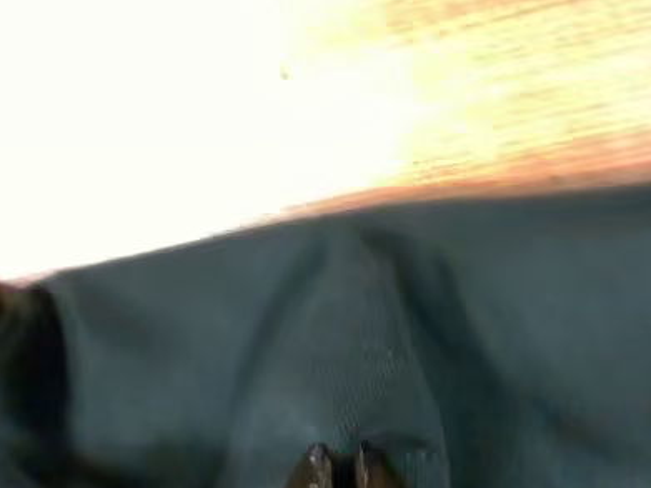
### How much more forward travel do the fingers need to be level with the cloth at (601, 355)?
1.4in

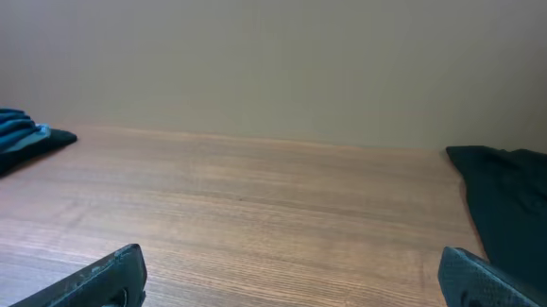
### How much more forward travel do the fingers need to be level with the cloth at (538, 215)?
9.6in

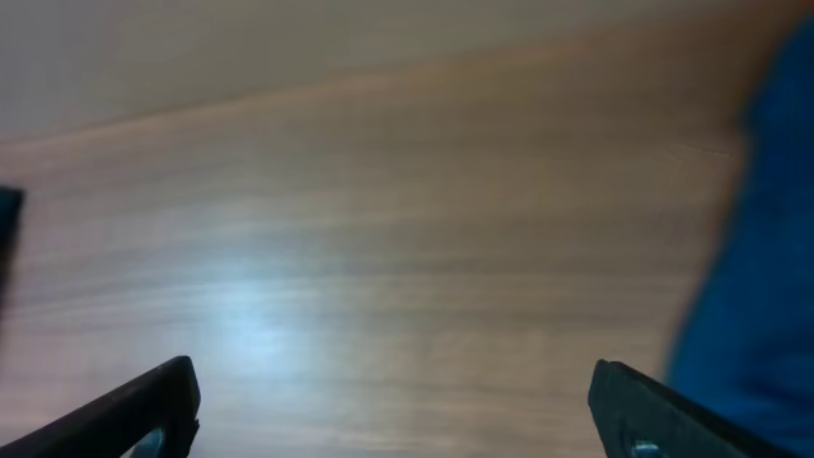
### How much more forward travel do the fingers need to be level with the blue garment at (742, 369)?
5.8in

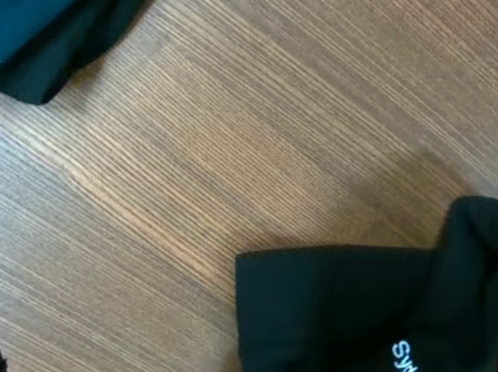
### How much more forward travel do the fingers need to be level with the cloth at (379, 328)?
6.6in

